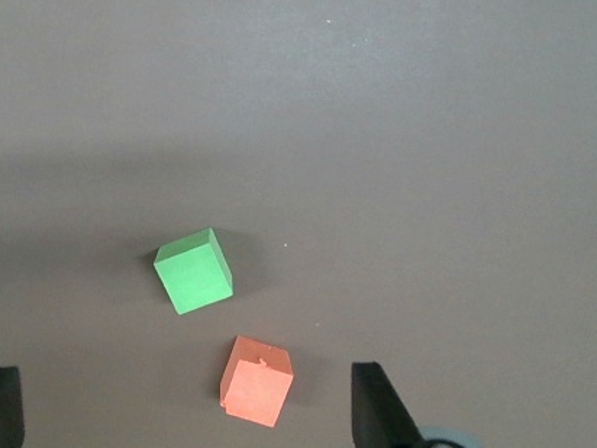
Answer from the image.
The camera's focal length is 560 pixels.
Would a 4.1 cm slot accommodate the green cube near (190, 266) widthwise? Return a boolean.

False

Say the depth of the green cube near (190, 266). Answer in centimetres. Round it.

55 cm

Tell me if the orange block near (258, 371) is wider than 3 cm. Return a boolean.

True

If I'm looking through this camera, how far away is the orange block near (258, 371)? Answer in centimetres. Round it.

57 cm

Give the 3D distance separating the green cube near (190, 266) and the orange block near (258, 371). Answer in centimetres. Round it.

13 cm

